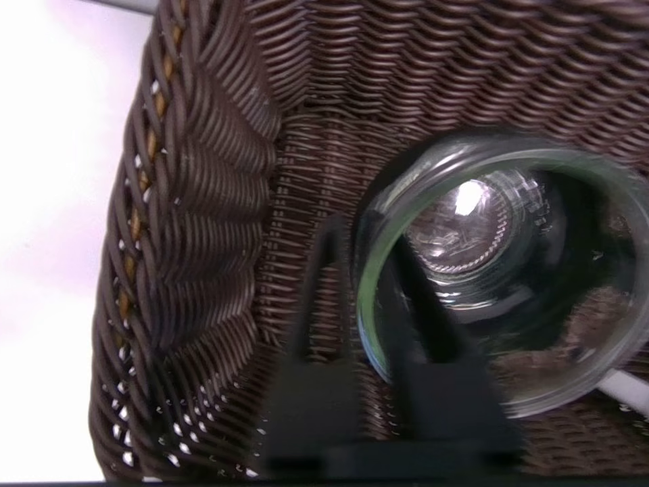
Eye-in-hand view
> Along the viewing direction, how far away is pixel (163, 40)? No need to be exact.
~13 cm
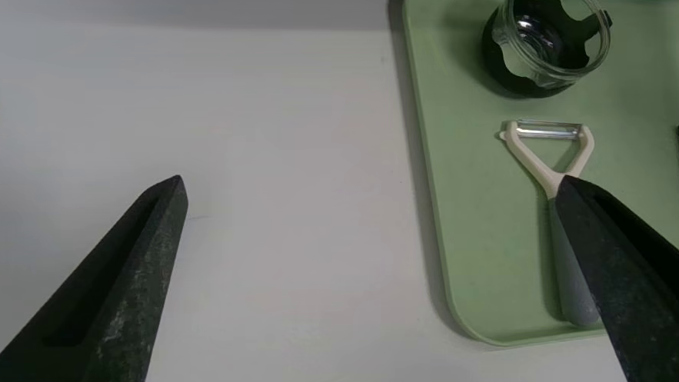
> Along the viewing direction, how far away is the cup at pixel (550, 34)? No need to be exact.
~37 cm
